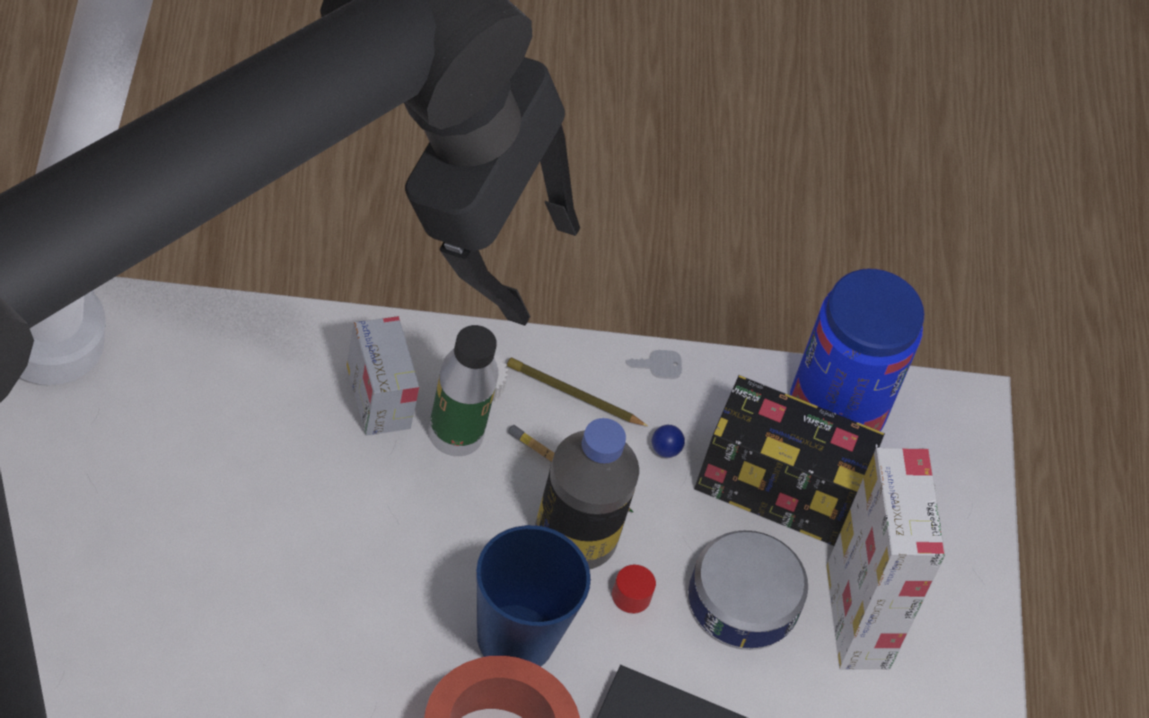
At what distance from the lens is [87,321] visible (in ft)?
8.10

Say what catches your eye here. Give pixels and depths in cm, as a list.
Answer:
- cup (528, 592): 241.3 cm
- key (660, 363): 256.4 cm

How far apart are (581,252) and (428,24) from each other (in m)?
1.60

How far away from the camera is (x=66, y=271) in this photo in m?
1.63

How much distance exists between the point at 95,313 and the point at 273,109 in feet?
2.42

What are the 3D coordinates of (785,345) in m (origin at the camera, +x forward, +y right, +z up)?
(3.460, 0.219, 0.014)

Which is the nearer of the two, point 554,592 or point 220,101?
point 220,101

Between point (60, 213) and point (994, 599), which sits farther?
point (994, 599)

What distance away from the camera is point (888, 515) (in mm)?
2318

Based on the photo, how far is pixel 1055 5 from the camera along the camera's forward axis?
377.8 centimetres

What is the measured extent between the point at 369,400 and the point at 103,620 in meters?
0.26

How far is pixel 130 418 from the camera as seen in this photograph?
246.9cm

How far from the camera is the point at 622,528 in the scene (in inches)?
96.13

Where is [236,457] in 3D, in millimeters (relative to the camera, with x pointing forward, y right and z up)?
(2464, -251, -73)

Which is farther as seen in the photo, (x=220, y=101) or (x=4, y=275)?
(x=220, y=101)

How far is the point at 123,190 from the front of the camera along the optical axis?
5.478ft

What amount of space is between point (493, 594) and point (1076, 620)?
3.568 ft

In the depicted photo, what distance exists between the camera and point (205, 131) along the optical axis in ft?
5.67
